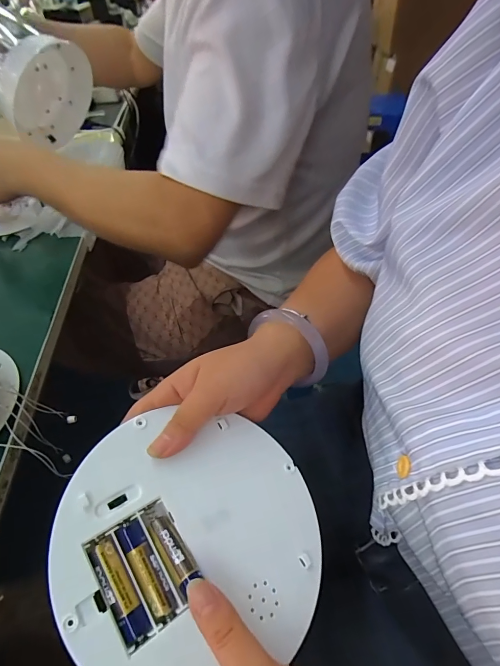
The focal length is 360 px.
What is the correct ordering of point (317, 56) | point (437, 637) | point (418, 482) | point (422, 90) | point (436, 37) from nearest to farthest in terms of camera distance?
point (418, 482) < point (422, 90) < point (437, 637) < point (317, 56) < point (436, 37)

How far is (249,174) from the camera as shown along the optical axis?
0.36 meters

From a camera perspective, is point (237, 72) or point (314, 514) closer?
point (314, 514)

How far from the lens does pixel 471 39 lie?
0.18 metres

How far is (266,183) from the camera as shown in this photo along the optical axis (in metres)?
0.38

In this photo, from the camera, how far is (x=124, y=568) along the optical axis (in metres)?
0.18

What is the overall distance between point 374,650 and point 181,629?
22.3 centimetres

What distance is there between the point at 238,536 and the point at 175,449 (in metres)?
0.06

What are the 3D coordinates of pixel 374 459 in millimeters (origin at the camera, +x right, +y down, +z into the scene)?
(79, 82, 239)

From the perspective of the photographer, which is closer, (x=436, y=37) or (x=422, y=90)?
(x=422, y=90)

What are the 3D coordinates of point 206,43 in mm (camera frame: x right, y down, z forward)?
(-40, -255, 327)

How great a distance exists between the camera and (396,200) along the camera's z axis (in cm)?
25.7

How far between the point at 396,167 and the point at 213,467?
0.746 ft

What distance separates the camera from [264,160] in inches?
14.27

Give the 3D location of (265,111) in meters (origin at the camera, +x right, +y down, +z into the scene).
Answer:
(0.012, -0.204, 0.344)

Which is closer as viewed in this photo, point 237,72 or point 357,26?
point 237,72

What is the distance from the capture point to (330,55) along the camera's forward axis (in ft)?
1.20

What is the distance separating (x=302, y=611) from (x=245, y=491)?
6.9 centimetres

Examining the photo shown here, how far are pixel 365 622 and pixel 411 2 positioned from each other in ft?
6.69

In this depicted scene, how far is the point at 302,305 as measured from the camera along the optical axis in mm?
321

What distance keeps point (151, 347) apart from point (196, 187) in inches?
12.22

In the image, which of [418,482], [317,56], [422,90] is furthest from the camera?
[317,56]

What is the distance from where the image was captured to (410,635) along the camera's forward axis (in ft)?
1.02
